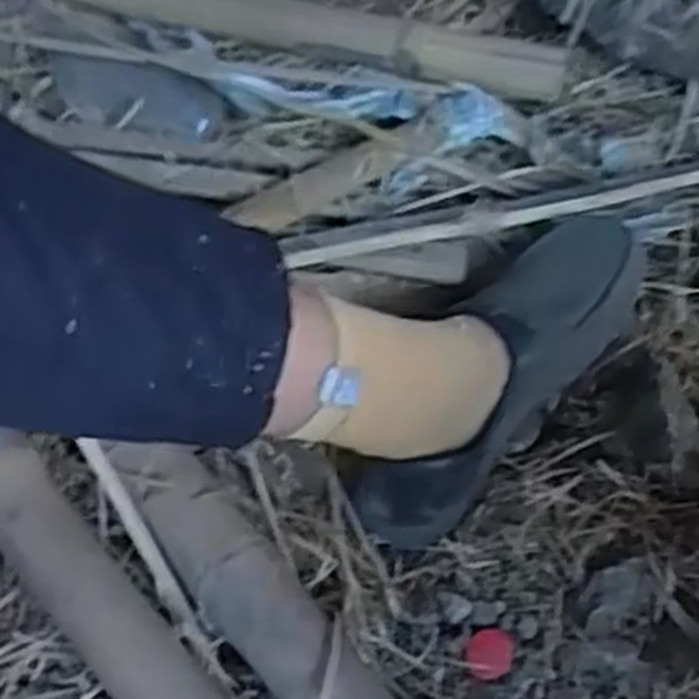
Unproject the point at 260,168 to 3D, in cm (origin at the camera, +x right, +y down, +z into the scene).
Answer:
(-6.4, -13.2, 80.3)

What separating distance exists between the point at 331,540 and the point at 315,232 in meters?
0.213

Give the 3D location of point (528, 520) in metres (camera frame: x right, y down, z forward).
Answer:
(0.116, 0.111, 0.654)

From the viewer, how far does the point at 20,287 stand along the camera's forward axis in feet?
1.435

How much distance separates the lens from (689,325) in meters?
0.753

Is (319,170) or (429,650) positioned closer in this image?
(429,650)

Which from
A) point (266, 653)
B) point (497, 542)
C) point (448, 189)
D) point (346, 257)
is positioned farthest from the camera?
point (448, 189)

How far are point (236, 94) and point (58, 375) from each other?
1.510 ft

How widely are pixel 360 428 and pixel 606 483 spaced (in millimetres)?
184

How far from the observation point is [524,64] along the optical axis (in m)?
0.870

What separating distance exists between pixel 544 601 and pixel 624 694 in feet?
0.244

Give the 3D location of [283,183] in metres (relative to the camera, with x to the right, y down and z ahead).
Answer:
(-0.045, -0.118, 0.779)

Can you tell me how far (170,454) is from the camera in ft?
2.141

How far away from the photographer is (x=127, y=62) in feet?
2.851

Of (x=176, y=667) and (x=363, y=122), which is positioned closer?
(x=176, y=667)

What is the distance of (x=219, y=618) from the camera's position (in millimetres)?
586

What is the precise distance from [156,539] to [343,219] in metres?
0.278

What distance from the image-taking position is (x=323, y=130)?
2.768 feet

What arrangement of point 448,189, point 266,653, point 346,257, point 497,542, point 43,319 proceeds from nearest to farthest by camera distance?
point 43,319, point 266,653, point 497,542, point 346,257, point 448,189

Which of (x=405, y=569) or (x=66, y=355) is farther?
(x=405, y=569)

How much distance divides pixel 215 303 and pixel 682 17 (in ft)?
1.619

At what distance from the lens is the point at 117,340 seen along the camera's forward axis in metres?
0.487

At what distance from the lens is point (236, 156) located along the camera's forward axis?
809mm
